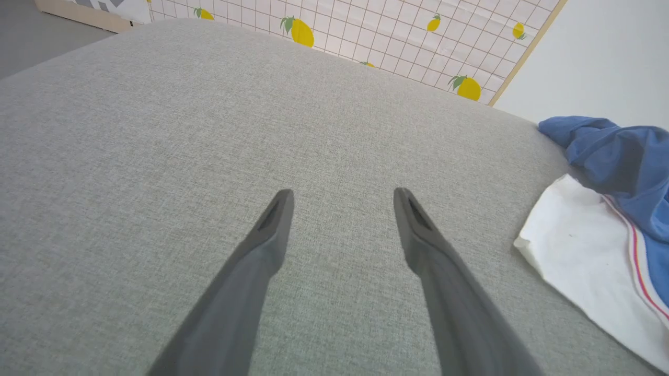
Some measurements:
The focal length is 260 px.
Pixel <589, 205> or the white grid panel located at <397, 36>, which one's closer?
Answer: Going with pixel <589, 205>.
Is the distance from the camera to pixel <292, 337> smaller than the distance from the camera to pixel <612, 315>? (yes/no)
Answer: Yes
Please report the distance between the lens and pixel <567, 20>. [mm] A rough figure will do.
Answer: About 791 mm.
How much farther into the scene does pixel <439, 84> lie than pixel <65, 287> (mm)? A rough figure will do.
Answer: By about 730 mm.
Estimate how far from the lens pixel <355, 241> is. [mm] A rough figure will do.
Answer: Around 163 mm.
